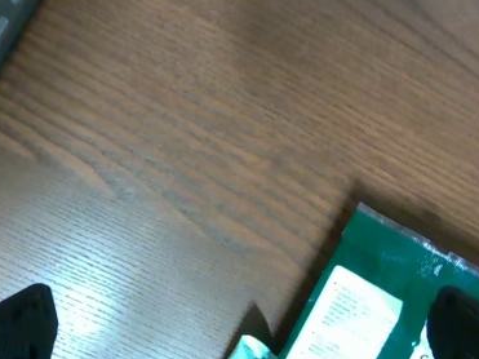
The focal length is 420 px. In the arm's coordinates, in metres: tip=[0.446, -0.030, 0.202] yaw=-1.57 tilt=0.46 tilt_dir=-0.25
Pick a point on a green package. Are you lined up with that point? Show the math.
Green package: pixel (355, 349)
Spot straight below the gripper: (202, 203)
Gap right in the picture ~ 0.100 m
Gap up in the picture ~ -0.093 m
Picture right, in the arm's axes = (cos(yaw), sin(yaw)) = (cos(-1.57), sin(-1.57)) = (0.001, -1.000)
Picture up, in the arm's axes = (-sin(yaw), cos(yaw)) = (1.000, 0.001)
Move = gap right * picture right + gap up * picture up = 0.100 * (0.001, -1.000) + (-0.093) * (1.000, 0.001) = (-0.093, -0.100) m
Goal = tip + move = (0.446, -0.030) + (-0.093, -0.100) = (0.353, -0.130) m
Distance to move = sqrt((-0.093)**2 + (-0.100)**2) = 0.137 m
Lined up (within 0.02 m)? 0.137 >= 0.02, so no
